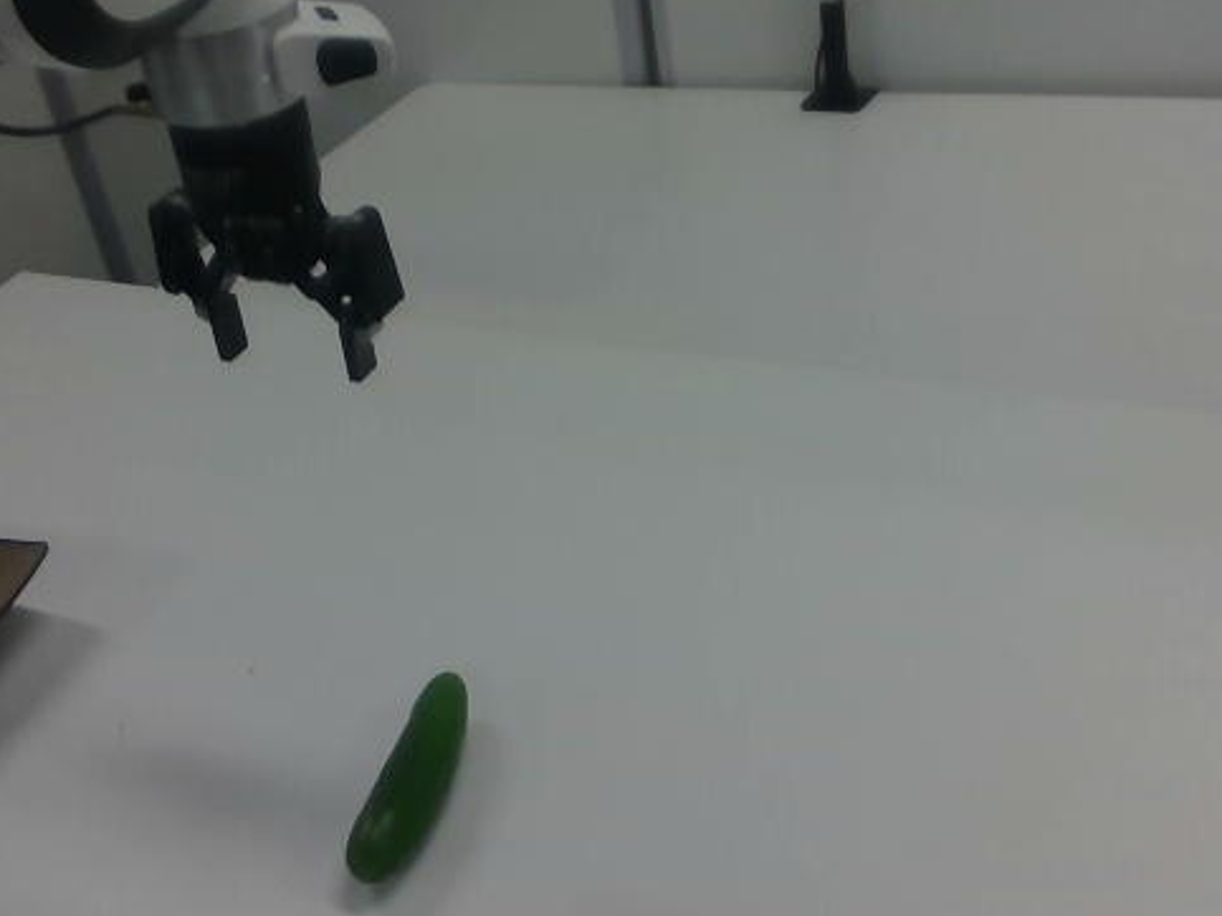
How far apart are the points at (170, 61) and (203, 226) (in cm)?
12.3
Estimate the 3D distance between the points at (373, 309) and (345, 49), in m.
0.141
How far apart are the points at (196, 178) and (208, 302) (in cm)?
10.4
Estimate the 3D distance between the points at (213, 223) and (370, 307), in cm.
10.4
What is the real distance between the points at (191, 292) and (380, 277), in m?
0.128
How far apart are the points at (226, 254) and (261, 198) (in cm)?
5.9
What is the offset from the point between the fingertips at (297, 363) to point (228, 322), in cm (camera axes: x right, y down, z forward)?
-4.2, -2.4, 0.6
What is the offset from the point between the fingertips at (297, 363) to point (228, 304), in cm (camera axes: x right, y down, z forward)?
-4.1, -3.5, 0.4
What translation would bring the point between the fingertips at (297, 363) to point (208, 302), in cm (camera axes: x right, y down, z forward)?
-5.0, -3.5, -1.3
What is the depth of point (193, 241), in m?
0.904
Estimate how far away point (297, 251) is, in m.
0.848
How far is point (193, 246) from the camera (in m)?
0.905
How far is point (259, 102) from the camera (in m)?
0.784
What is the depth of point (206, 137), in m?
0.803
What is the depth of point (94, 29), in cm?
67.9
